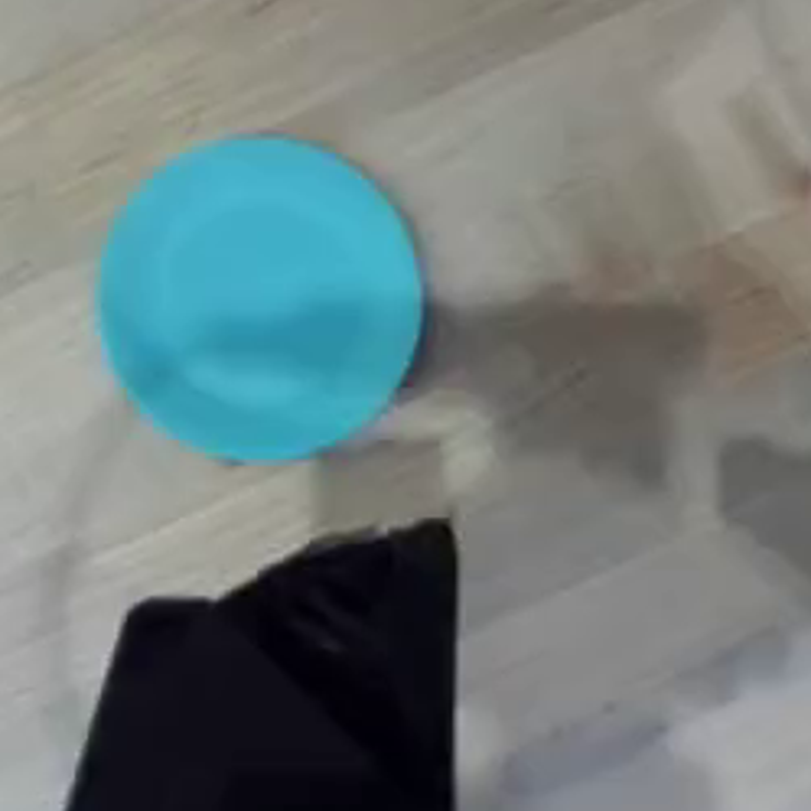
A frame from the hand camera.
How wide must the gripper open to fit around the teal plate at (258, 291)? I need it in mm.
116 millimeters.
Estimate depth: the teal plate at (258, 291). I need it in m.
0.423 meters.
